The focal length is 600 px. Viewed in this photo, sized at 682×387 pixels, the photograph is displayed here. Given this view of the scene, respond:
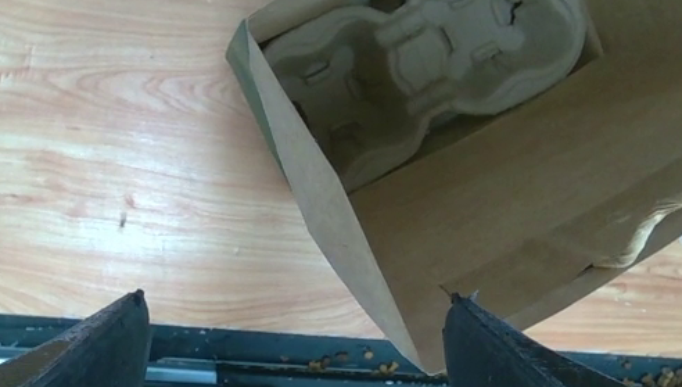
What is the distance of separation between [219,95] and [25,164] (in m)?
0.138

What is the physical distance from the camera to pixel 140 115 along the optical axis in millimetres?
400

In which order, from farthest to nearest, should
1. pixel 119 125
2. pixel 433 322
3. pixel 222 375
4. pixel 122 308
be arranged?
pixel 222 375 → pixel 119 125 → pixel 433 322 → pixel 122 308

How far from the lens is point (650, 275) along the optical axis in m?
0.494

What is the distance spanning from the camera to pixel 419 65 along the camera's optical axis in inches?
15.54

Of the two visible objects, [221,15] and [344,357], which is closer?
[221,15]

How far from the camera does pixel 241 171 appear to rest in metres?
0.419

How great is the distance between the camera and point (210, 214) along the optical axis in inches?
16.51

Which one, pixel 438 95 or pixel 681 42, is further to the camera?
pixel 438 95

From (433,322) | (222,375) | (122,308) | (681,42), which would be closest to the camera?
(122,308)

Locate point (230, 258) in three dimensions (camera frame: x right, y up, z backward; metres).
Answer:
(-0.080, -0.047, -0.427)

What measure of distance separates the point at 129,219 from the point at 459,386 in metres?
0.326

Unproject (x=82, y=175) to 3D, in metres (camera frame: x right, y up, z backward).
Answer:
(-0.176, 0.012, -0.399)

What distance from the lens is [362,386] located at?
0.462 metres

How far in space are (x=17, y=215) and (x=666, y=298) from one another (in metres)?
0.502

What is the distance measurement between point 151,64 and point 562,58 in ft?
0.873

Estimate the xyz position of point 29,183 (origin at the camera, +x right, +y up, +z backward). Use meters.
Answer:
(-0.211, 0.007, -0.393)

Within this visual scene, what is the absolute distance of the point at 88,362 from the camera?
3.90 inches

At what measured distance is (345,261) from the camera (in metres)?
0.188

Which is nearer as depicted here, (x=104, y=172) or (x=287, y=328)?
(x=104, y=172)

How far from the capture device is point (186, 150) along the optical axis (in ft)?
1.342

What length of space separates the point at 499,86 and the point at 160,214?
0.244 meters

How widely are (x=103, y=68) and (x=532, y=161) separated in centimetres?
27.4
